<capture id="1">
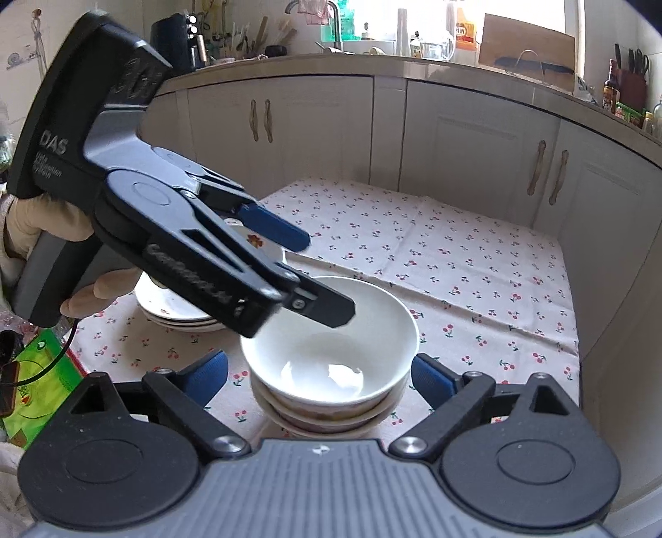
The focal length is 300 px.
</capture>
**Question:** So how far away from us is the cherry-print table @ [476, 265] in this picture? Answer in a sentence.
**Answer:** In this image, the depth of the cherry-print table @ [476, 265] is roughly 40.1 centimeters.

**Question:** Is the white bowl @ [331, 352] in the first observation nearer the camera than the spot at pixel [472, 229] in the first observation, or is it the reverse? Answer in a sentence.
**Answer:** Out of the white bowl @ [331, 352] in the first observation and the spot at pixel [472, 229] in the first observation, closest to the camera is the white bowl @ [331, 352] in the first observation.

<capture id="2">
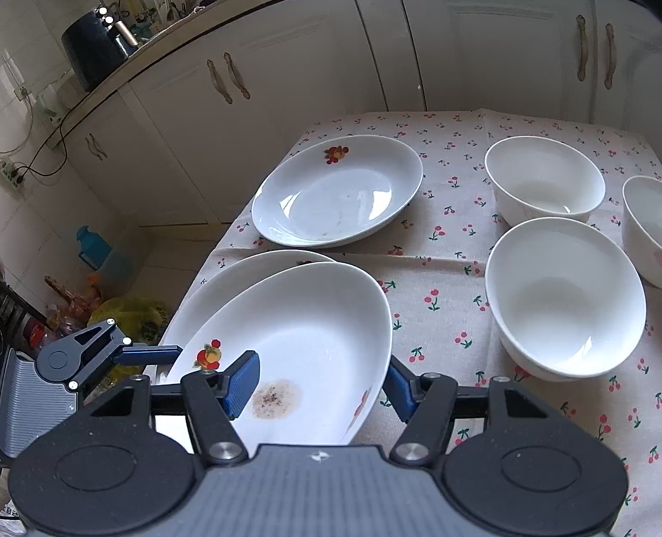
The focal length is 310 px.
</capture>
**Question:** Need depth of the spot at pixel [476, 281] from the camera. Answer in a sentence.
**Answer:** The distance between the lens and the spot at pixel [476, 281] is 22.9 centimeters.

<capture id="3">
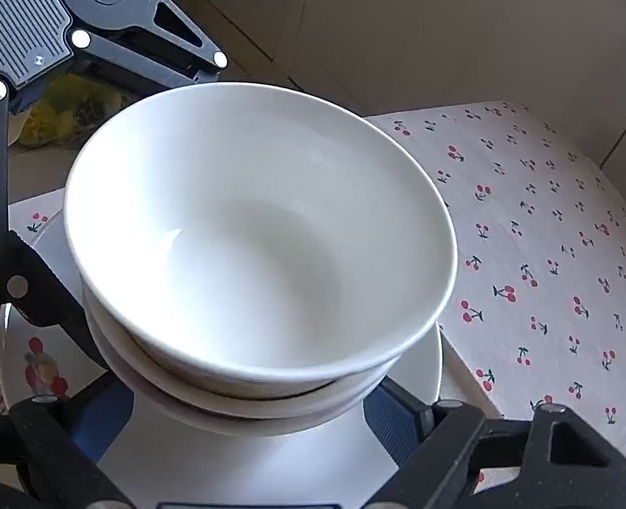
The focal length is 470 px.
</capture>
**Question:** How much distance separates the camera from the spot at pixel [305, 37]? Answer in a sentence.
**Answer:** The camera is separated from the spot at pixel [305, 37] by 106.7 centimeters.

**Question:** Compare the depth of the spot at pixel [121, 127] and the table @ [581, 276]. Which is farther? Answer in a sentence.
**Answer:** Out of the spot at pixel [121, 127] and the table @ [581, 276], the one further from the camera is the table @ [581, 276].

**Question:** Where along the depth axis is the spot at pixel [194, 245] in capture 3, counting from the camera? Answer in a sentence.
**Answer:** From where the picture was taken, the spot at pixel [194, 245] in capture 3 is about 13.9 centimeters away.

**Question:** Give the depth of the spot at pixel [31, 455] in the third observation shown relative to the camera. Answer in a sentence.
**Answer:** Seen from the camera, the spot at pixel [31, 455] in the third observation shown lies at a depth of 6.5 centimeters.

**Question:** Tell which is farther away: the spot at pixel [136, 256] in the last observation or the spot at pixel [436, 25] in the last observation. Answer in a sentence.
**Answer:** Comparing how far the spot at pixel [136, 256] in the last observation and the spot at pixel [436, 25] in the last observation are from the camera, the farther is the spot at pixel [436, 25] in the last observation.

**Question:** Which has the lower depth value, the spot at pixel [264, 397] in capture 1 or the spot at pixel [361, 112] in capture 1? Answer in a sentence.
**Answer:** Of the two, the spot at pixel [264, 397] in capture 1 and the spot at pixel [361, 112] in capture 1, the one nearest the camera is the spot at pixel [264, 397] in capture 1.

